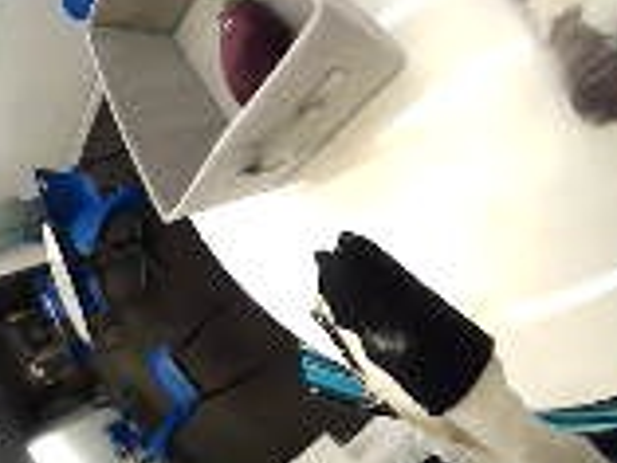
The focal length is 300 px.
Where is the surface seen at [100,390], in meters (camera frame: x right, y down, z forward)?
(-4.790, 3.936, 5.644)

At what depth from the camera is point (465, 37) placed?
20.7 centimetres

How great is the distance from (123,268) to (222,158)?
3.30 meters

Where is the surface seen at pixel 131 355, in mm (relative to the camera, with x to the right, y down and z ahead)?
(-2418, 1799, 3627)

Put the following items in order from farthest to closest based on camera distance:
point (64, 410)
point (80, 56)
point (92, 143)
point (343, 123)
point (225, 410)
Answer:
point (64, 410) > point (92, 143) > point (225, 410) > point (80, 56) > point (343, 123)

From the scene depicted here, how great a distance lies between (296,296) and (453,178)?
256mm

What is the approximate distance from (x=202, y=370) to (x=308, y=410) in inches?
44.21

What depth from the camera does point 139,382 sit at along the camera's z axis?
12.645 feet

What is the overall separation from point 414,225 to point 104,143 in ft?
10.49

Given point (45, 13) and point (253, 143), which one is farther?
point (45, 13)

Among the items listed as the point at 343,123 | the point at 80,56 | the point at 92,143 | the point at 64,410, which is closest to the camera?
the point at 343,123

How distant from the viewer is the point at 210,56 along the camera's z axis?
365 mm

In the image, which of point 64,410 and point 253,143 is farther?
point 64,410

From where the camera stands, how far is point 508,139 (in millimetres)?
219

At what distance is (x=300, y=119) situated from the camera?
0.724 ft

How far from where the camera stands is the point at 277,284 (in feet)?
1.40

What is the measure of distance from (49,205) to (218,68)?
1.57 meters

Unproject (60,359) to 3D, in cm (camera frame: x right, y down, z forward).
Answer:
(-553.5, 313.5, 522.2)

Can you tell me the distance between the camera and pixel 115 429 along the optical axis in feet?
11.84

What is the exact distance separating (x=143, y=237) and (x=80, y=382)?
5947mm

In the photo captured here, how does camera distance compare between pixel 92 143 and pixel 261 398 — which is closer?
pixel 261 398

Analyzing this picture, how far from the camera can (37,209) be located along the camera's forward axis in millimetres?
3697

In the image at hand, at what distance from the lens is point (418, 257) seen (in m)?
0.30
